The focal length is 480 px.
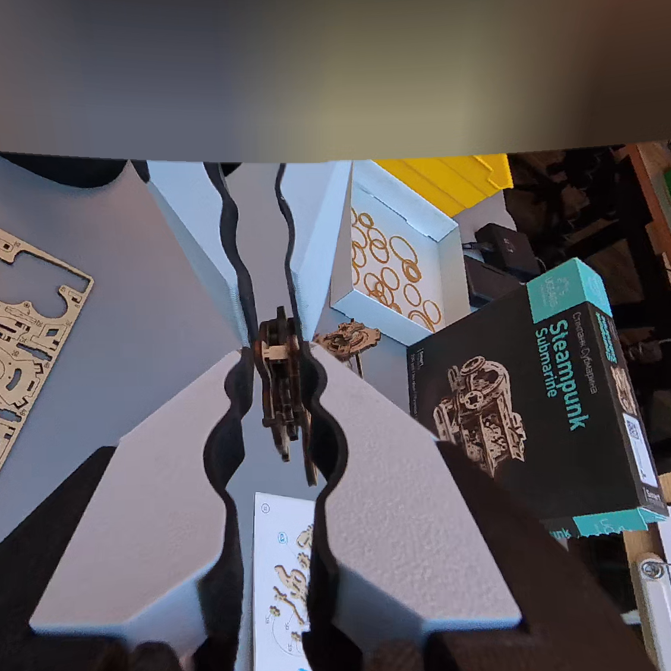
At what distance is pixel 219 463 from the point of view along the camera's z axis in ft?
0.309

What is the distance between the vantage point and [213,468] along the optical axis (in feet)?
0.297

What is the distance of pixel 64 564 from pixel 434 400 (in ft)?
1.323

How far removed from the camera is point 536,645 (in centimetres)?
6.0

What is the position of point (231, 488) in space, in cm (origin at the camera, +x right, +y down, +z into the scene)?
(-7.1, 10.4, 30.6)

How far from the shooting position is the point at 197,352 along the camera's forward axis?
335 millimetres

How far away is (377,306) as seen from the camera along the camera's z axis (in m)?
0.448

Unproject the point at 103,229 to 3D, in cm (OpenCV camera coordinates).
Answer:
(-16.3, -7.2, 32.6)

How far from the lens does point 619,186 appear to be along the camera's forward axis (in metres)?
2.292

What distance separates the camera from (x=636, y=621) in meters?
0.371

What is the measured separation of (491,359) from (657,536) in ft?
0.559

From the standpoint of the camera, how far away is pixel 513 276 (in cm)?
70.3

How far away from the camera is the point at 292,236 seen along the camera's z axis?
0.510 feet

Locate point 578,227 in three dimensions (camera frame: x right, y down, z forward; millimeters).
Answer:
(1092, -471, 2426)
